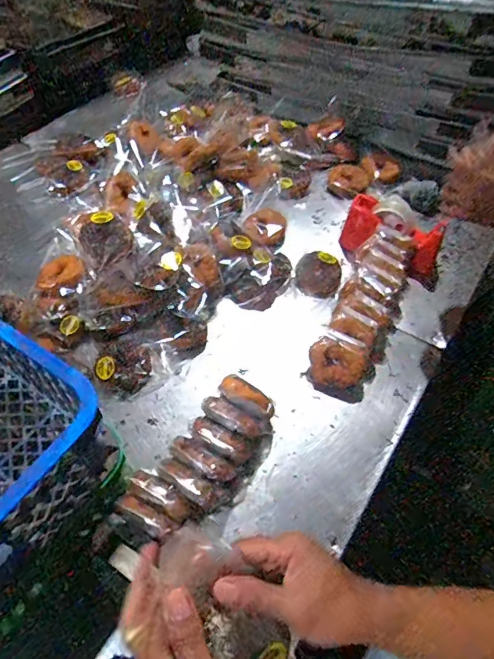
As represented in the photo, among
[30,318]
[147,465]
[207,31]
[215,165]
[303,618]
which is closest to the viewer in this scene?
[303,618]

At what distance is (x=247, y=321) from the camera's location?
825 mm

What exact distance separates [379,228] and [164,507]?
0.62 meters

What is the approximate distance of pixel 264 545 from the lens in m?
0.36

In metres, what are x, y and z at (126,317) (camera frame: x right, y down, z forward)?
(-0.217, -0.021, 0.794)

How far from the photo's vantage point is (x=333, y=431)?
71.9 cm

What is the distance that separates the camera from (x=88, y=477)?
526 mm

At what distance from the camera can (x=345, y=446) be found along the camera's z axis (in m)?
0.71

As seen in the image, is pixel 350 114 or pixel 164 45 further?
pixel 164 45

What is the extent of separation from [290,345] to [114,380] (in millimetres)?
310

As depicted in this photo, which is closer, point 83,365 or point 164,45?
point 83,365

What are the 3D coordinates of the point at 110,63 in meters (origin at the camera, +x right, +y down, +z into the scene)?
(-0.397, -0.774, 1.284)

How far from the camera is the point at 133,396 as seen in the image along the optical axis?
0.75 metres

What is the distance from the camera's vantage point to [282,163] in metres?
1.04

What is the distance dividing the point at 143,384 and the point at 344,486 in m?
0.37

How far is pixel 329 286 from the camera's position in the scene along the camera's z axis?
0.84m

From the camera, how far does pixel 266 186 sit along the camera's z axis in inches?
39.68

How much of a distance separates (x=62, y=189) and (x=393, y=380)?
823 mm

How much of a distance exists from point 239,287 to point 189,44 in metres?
0.83

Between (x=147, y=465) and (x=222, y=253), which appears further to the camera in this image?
(x=222, y=253)

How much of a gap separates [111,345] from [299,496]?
0.40m

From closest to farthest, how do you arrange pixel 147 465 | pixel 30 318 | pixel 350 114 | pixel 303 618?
pixel 303 618 < pixel 147 465 < pixel 30 318 < pixel 350 114

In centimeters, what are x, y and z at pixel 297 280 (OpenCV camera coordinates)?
(9.9, -9.5, 86.1)
